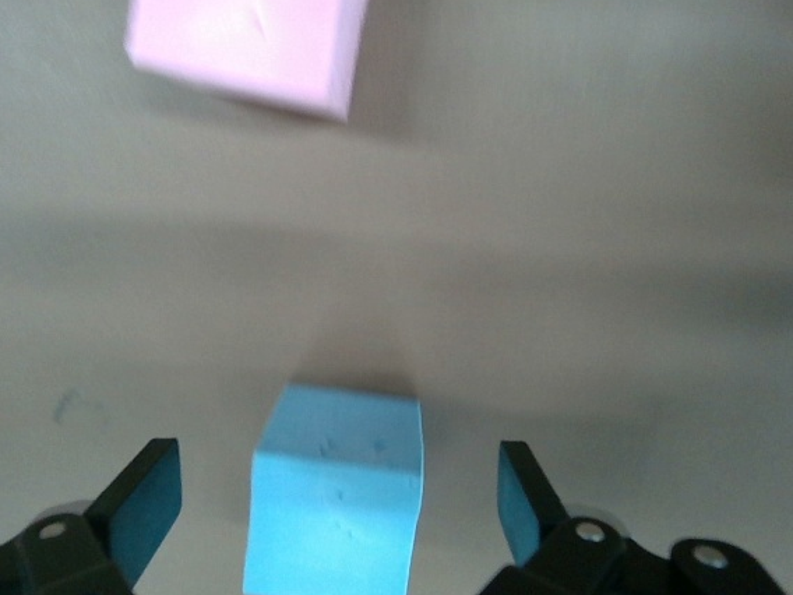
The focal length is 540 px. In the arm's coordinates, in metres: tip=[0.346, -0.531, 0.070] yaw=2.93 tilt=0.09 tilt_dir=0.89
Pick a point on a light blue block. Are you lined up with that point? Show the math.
Light blue block: pixel (338, 457)
Where the gripper would land: (356, 378)
Offset right in the picture ≈ -0.003 m
Offset up in the picture ≈ -0.010 m
Picture right, in the arm's axes = (cos(yaw), sin(yaw)) = (cos(2.93), sin(2.93)) = (-0.978, 0.210)
Picture up, in the arm's axes = (-sin(yaw), cos(yaw)) = (-0.210, -0.978)
Move = offset right × picture right + offset up × picture up = -0.003 × (-0.978, 0.210) + (-0.010) × (-0.210, -0.978) = (0.005, 0.009) m
Target = tip + move = (0.346, -0.531) + (0.005, 0.009) = (0.351, -0.522) m
Length of the move = √(0.005² + 0.009²) = 0.010 m
Lined up (within 0.02 m)? 0.010 < 0.02, so yes
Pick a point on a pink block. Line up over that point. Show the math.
Pink block: pixel (249, 13)
Where the gripper would land: (356, 378)
Offset right in the picture ≈ -0.024 m
Offset up in the picture ≈ 0.136 m
Picture right, in the arm's axes = (cos(yaw), sin(yaw)) = (cos(2.93), sin(2.93)) = (-0.978, 0.210)
Picture up, in the arm's axes = (-sin(yaw), cos(yaw)) = (-0.210, -0.978)
Move = offset right × picture right + offset up × picture up = -0.024 × (-0.978, 0.210) + 0.136 × (-0.210, -0.978) = (-0.005, -0.138) m
Target = tip + move = (0.346, -0.531) + (-0.005, -0.138) = (0.341, -0.669) m
Length of the move = √((-0.005)² + (-0.138)²) = 0.138 m
Lined up before moving (within 0.02 m)? 0.138 ≥ 0.02, so no
